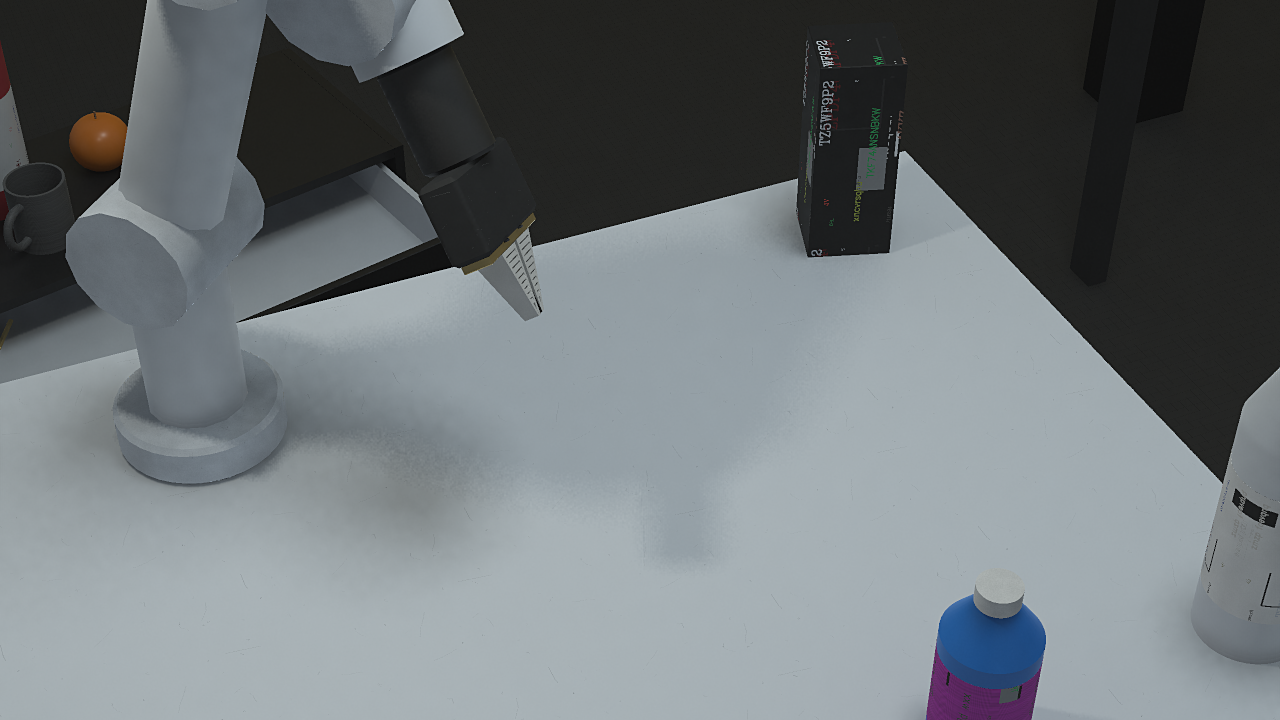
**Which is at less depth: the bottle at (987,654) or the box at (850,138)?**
the bottle

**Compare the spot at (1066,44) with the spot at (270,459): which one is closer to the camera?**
the spot at (270,459)

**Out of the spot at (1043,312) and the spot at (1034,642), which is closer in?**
the spot at (1034,642)

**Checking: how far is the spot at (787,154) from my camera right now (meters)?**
3.32 m

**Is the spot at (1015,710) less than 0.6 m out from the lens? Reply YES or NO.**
NO

